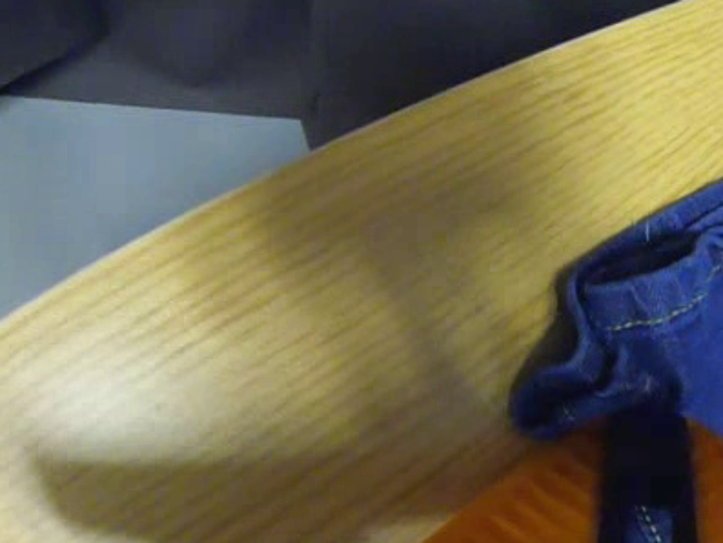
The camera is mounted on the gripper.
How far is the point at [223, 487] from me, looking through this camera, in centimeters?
11.1 cm
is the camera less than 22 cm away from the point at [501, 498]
Yes
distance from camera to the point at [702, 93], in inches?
6.2 in
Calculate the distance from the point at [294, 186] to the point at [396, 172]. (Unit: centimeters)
2.3 cm
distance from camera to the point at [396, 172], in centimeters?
12.6 cm
